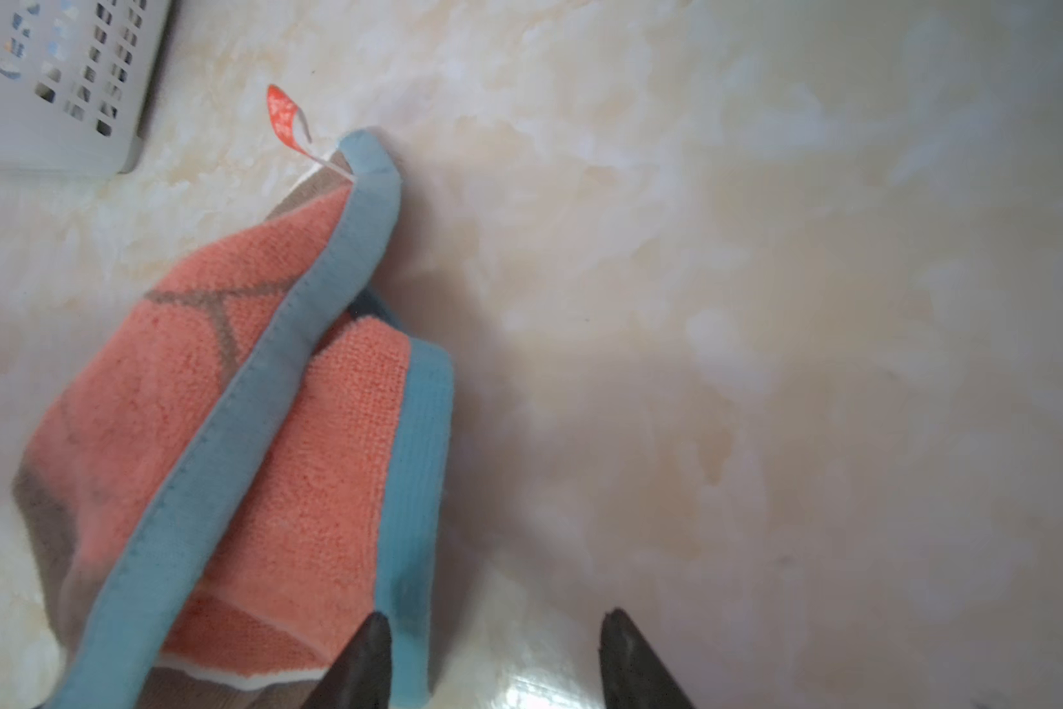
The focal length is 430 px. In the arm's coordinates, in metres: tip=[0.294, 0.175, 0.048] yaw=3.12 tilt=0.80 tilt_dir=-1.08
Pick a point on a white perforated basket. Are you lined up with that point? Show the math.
White perforated basket: pixel (10, 84)
Spot straight below the gripper: (540, 599)
Error right in the image ≈ -0.239 m
Error up in the image ≈ 0.206 m
Image right, in the arm's axes = (cos(yaw), sin(yaw)) = (cos(3.12), sin(3.12)) = (-1.000, 0.022)
Image up, in the arm's axes = (-sin(yaw), cos(yaw)) = (-0.022, -1.000)
Move = error right × image right + error up × image up = -0.239 × (-1.000, 0.022) + 0.206 × (-0.022, -1.000) = (0.234, -0.211) m
New position = tip + move = (0.294, 0.175) + (0.234, -0.211) = (0.528, -0.036) m
Length of the move = √(0.234² + (-0.211)²) = 0.315 m
Lined up (within 0.02 m)? 0.315 ≥ 0.02, so no
